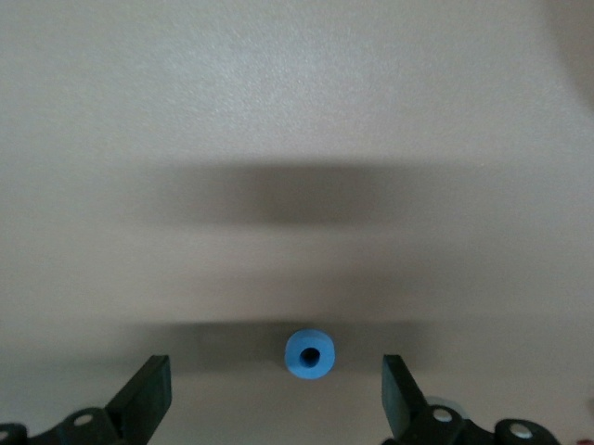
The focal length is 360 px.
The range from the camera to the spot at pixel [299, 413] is eight inches.
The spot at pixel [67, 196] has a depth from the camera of seven inches.
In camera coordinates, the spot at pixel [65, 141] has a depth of six inches.
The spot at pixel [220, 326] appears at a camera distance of seven inches.
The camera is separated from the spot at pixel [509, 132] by seven inches.
